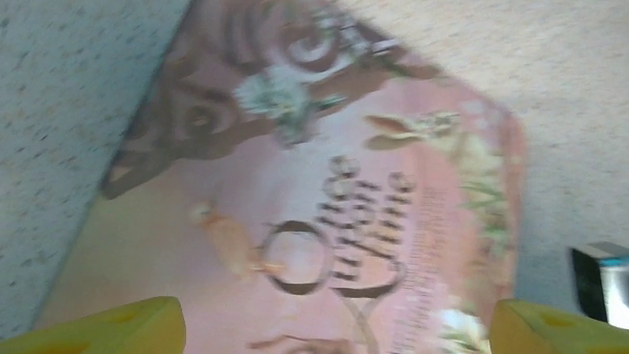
Would moving the gripper 6 inches in its pointing direction leave it still before the pink tin at (342, 235)? Format: JSON

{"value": false}

Which way is the pink tin at (342, 235) from the fingertips, left or right, and how far in inches? Format: JSON Count left as positive.

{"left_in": -0.1}

